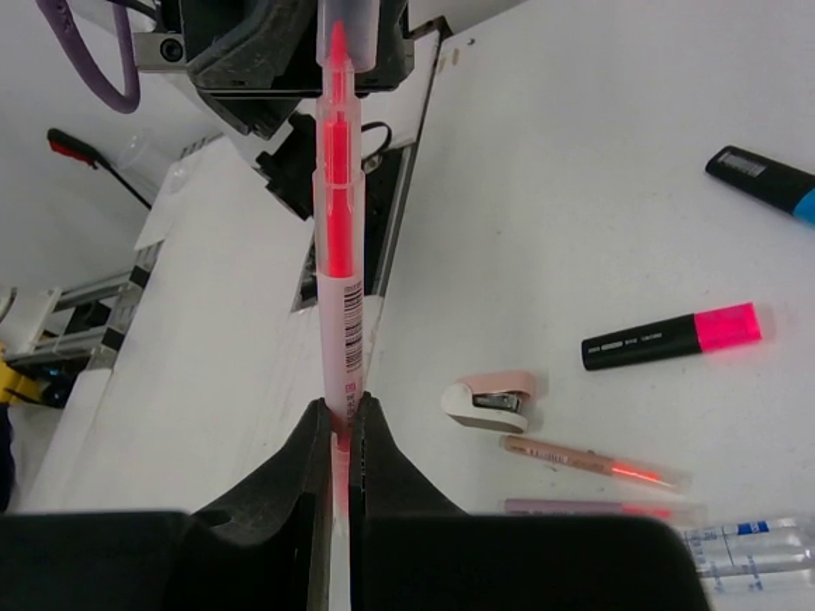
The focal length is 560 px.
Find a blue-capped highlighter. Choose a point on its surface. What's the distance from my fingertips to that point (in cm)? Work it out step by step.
Where the fingertips would meet: at (348, 412), depth ≈ 14.9 cm
Blue-capped highlighter: at (766, 183), depth ≈ 36.2 cm
Ahead = object depth - fingertip depth = 36.2 - 14.9 = 21.3 cm
Right of the fingertips ≈ 26.7 cm
Down from the fingertips ≈ -12.3 cm
Total distance = √(ahead² + right² + down²) = √(21.3² + 26.7² + (-12.3)²) = 36.3 cm
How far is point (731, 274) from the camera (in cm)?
36.4
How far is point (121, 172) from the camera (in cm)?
123.1
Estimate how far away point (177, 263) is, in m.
0.874
